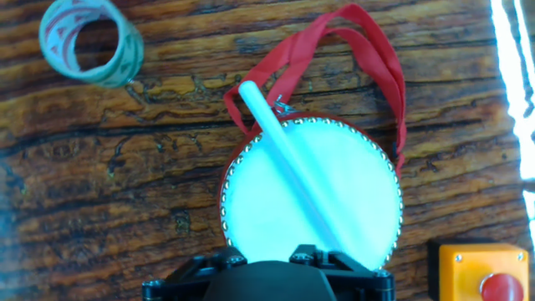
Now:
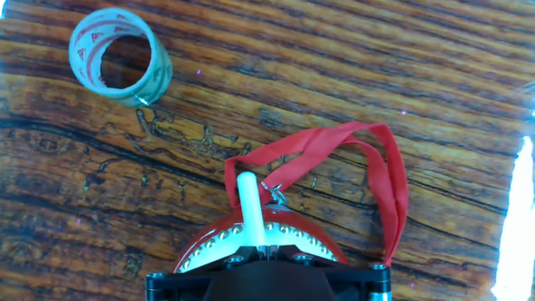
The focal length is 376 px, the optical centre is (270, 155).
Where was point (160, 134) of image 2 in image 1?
[156, 100]
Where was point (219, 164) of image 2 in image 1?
[219, 105]
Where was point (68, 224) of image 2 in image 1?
[111, 212]
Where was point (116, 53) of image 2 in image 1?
[86, 44]
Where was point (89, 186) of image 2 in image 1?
[113, 171]
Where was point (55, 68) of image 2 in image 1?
[37, 81]
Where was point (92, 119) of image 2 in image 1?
[89, 111]
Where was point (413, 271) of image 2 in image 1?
[429, 126]
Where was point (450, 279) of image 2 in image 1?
[465, 120]
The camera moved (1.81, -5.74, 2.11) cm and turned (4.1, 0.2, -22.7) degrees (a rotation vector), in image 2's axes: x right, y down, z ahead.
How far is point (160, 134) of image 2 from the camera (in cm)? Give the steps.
Same point in image 1: (156, 100)
Lens distortion: small
Without the rotation = (156, 100) rotated by (-4.1, -0.2, 22.7) degrees = (180, 87)
Parallax in y = 87 − 134 = -47 px
Pixels from centre = 87 − 155 = -68 px
Depth = (focal length × move down − pixels from centre × move ahead) ÷ parallax = (376 × (-5.74) − (-68) × 2.11) ÷ (-47) = (-2158.24 − (-143.48)) ÷ (-47) = -2014.76 ÷ (-47) = 42.9 cm
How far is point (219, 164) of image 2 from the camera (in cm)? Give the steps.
Same point in image 1: (219, 105)
Lens distortion: small
Without the rotation = (219, 105) rotated by (-4.1, -0.2, 22.7) degrees = (236, 116)
Parallax in y = 116 − 164 = -48 px
Pixels from centre = 116 − 155 = -39 px
Depth = (focal length × move down − pixels from centre × move ahead) ÷ parallax = (376 × (-5.74) − (-39) × 2.11) ÷ (-48) = (-2158.24 − (-82.29)) ÷ (-48) = -2075.95 ÷ (-48) = 43.2 cm
